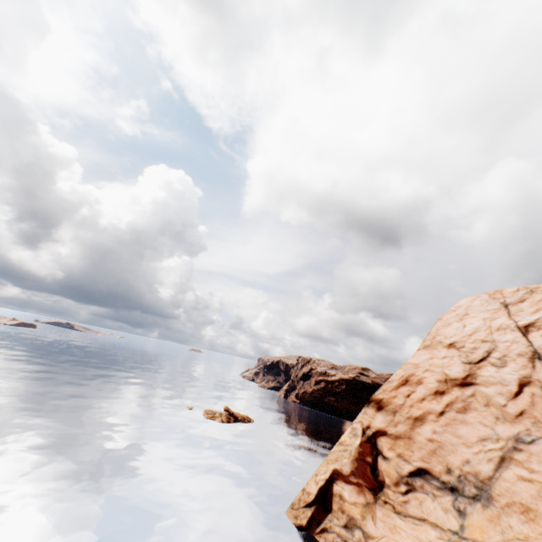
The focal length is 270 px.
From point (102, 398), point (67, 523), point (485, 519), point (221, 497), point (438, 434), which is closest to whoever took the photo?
point (67, 523)

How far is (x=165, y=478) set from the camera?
26547 mm

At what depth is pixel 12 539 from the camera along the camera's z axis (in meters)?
16.2

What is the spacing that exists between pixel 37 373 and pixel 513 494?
248 feet

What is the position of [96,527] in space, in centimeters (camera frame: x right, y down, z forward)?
(-1193, 1747, 1848)

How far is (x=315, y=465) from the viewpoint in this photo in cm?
3847

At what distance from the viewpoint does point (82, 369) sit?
69.9 meters

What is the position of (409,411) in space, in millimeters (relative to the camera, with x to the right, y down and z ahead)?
(15887, 16081, 31094)

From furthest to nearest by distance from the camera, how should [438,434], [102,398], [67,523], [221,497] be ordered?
[102,398] > [438,434] > [221,497] > [67,523]

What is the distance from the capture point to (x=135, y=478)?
83.5 ft

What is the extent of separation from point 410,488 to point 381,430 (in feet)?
18.7

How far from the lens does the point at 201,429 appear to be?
43.2m

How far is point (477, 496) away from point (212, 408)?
4802 centimetres

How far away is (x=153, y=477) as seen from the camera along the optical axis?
26250 mm

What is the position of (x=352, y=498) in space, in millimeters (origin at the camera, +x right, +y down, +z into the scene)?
(7233, 20124, 23984)

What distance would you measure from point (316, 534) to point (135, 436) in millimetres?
24609

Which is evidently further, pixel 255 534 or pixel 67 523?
pixel 255 534

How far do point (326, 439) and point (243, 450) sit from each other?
22400 mm

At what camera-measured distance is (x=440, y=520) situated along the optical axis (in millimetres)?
23328

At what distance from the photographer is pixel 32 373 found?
5506cm

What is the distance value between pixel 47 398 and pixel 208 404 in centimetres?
3017

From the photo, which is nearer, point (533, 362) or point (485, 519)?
point (485, 519)

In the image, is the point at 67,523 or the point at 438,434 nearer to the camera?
the point at 67,523
